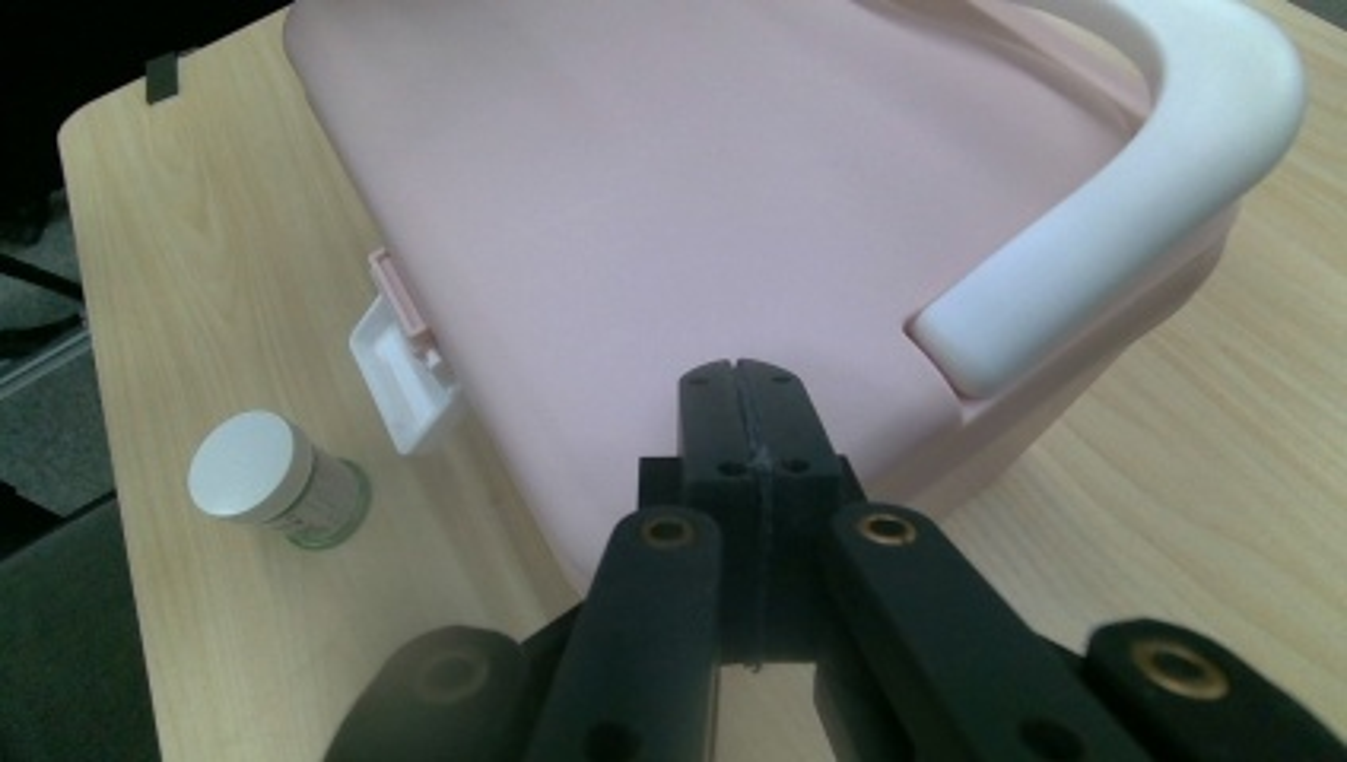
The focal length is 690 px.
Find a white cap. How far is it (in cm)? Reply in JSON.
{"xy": [255, 455], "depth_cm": 24.6}
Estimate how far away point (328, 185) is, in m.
0.382
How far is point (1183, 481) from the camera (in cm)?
24.6
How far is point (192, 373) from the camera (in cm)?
33.6
